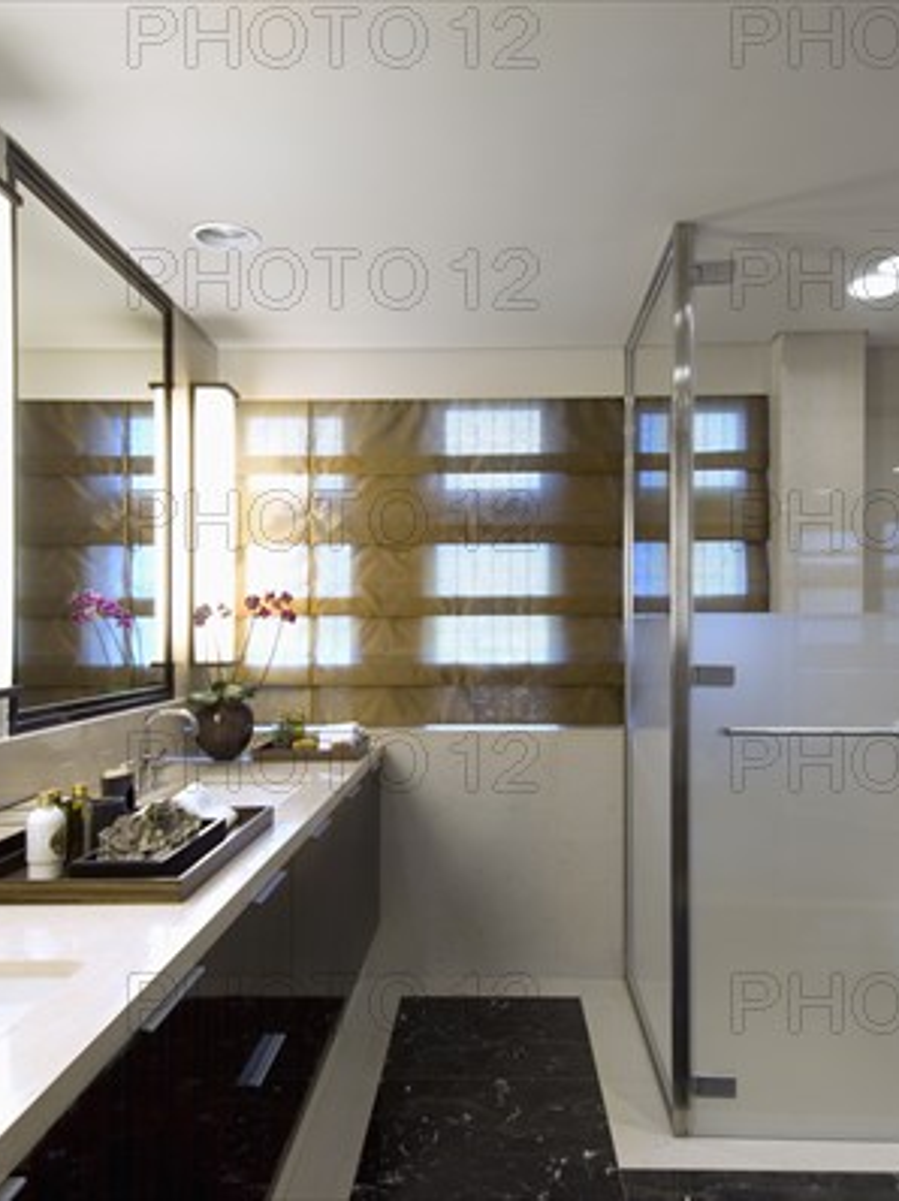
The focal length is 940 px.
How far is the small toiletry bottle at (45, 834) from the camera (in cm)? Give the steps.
Endpoints: (45, 792), (45, 880)
Actual span ≈ 15.3 cm
Apparent span = 880 - 792 = 88 px
Depth = focal length * actual span / apparent span = 940 * 15.3 / 88 = 163.4 cm
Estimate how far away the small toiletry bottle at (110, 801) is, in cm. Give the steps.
Endpoints: (128, 763), (93, 848)
Actual span ≈ 18.6 cm
Apparent span = sqrt((128 - 93)^2 + (848 - 763)^2) = 92 px
Depth = focal length * actual span / apparent span = 940 * 18.6 / 92 = 190.0 cm
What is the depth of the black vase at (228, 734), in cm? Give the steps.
Endpoints: (224, 698), (224, 762)
Actual span ≈ 19.8 cm
Apparent span = 762 - 698 = 64 px
Depth = focal length * actual span / apparent span = 940 * 19.8 / 64 = 290.8 cm
